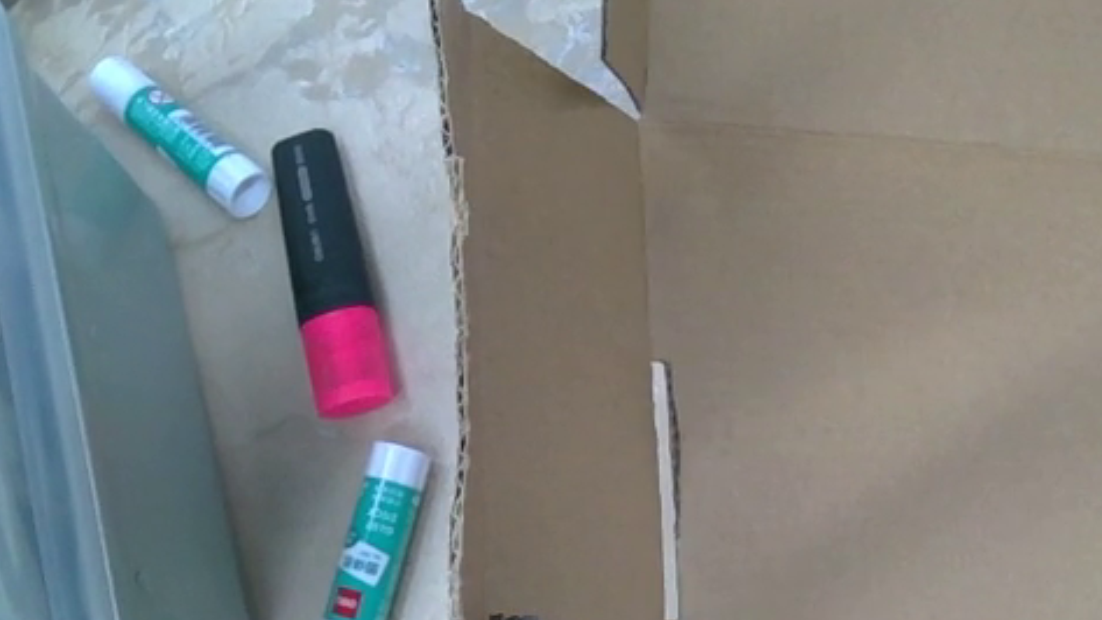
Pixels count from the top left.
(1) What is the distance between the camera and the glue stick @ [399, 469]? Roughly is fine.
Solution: 13 inches
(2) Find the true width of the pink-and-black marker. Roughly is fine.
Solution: 1 inch
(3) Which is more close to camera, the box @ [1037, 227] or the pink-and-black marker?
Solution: the box
